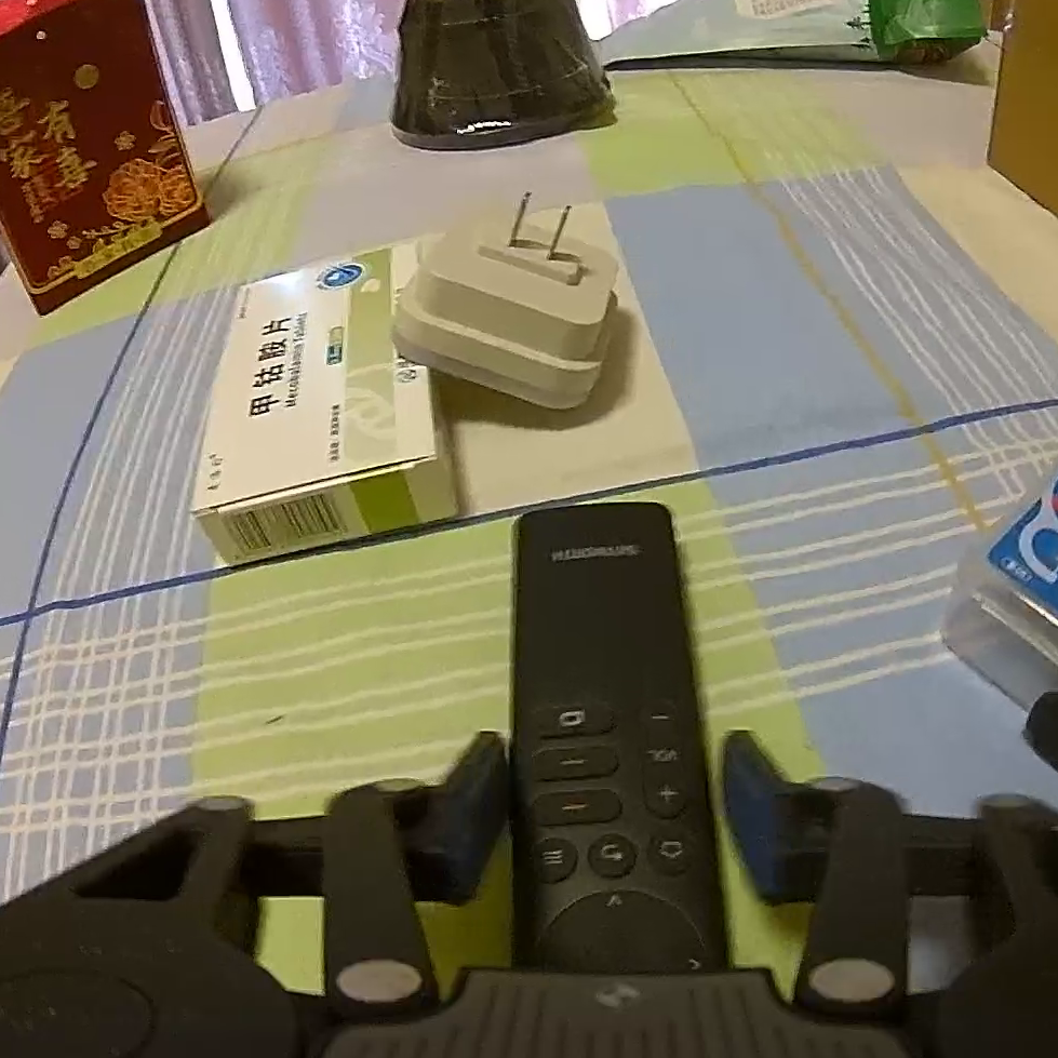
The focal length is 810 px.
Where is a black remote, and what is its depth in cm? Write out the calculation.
Location: (614, 818)
Edges: (513, 740), (700, 736)
Size in the image = sqrt((700 - 513)^2 + (740 - 736)^2) = 187 px
Physical size: about 3.6 cm
Depth = focal length * physical size / size in the image = 810 * 3.6 / 187 = 15.6 cm
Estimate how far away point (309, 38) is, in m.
1.09
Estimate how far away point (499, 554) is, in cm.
21.1
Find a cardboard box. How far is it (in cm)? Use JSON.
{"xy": [320, 438], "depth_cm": 21.0}
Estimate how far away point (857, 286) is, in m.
0.28
